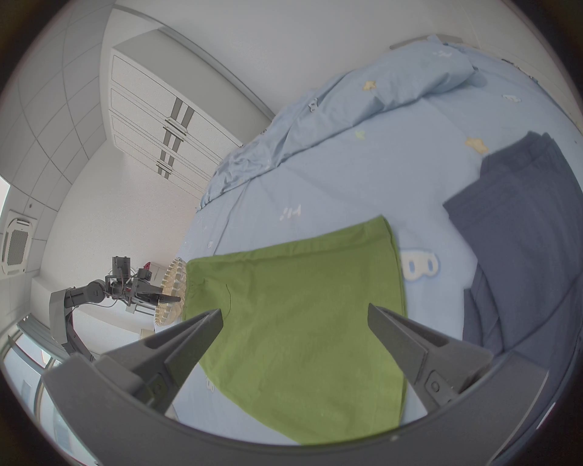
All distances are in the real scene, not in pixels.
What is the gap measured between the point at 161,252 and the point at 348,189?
3437mm

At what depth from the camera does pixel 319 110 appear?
0.363 metres

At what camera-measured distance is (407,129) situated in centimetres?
20.7

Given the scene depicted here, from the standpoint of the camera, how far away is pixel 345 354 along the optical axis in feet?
0.419

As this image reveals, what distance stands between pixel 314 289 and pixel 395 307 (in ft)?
0.322

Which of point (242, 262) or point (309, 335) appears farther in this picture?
point (242, 262)

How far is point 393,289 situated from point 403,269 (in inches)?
0.98

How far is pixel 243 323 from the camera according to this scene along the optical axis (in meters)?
0.228

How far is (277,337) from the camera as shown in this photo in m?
0.180

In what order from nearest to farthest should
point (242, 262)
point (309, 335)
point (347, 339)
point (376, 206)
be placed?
1. point (347, 339)
2. point (309, 335)
3. point (376, 206)
4. point (242, 262)

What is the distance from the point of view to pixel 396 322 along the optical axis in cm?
6.3

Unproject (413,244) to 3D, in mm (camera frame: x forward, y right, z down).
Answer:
(142, 131, 12)

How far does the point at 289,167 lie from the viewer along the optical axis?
0.422 m

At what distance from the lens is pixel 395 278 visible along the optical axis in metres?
0.137

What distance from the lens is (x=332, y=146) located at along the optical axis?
332mm

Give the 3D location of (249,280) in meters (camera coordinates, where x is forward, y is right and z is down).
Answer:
(0.281, -0.076, 0.086)

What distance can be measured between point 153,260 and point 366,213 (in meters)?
3.600

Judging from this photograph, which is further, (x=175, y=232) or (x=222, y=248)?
(x=175, y=232)

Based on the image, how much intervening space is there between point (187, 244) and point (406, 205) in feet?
3.519

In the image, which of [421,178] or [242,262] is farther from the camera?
[242,262]

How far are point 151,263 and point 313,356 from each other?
3599mm

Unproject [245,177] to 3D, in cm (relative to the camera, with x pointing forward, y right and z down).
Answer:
(61.5, -18.7, -23.4)

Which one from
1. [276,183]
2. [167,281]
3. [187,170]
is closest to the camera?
[276,183]
